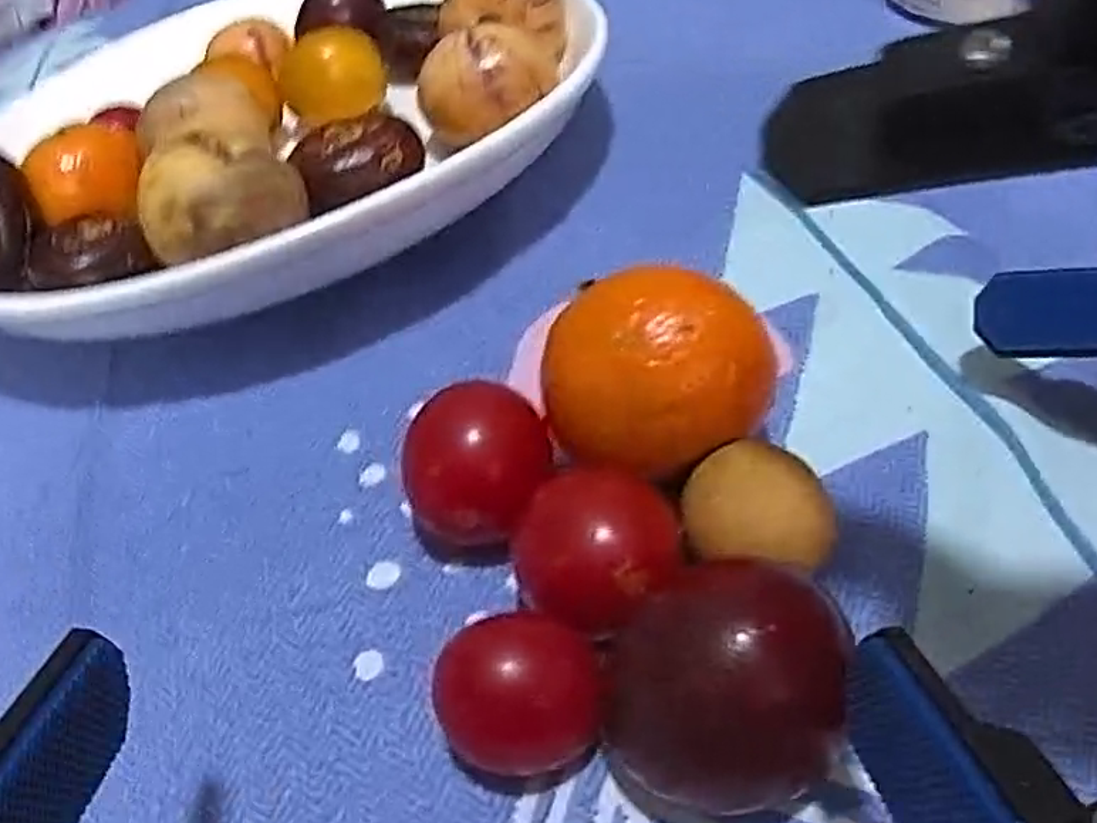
the orange seen at 655,361 - width	43 millimetres
viewer distance to the white plate	196 millimetres
dist the orange seen at 655,361 to the white plate seen at 284,265	92 millimetres
